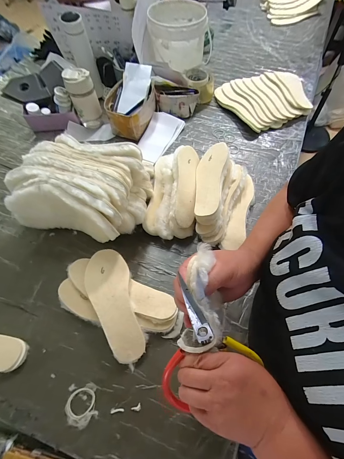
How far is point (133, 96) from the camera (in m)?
0.742
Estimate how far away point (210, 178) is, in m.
0.609
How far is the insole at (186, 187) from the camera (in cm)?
62.4
